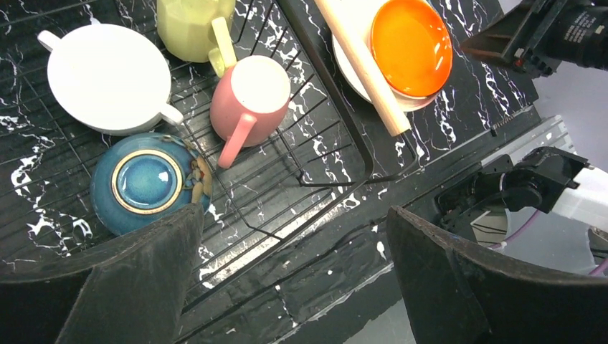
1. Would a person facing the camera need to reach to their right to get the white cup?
yes
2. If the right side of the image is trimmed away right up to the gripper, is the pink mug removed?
no
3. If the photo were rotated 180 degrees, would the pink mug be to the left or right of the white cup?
left
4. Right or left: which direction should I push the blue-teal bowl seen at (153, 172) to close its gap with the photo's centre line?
right
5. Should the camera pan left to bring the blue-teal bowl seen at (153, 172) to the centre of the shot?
yes
